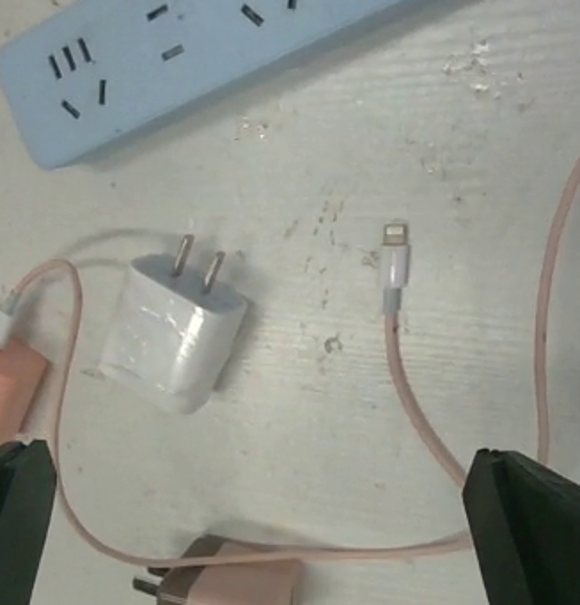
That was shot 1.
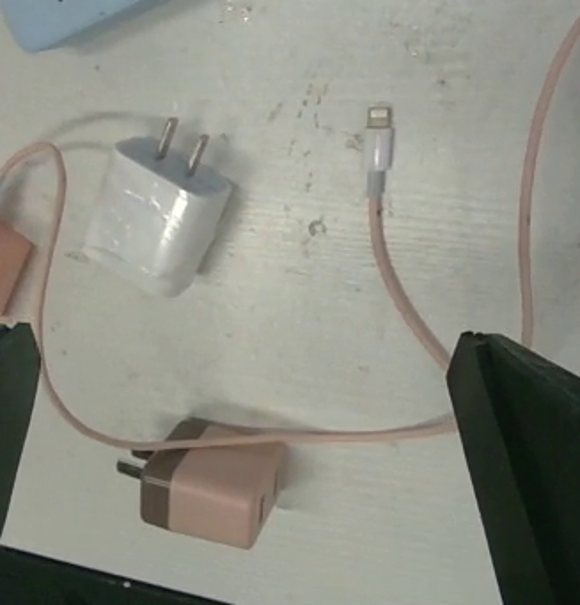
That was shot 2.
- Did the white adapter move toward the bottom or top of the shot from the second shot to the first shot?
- Bottom
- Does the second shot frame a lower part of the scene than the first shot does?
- Yes
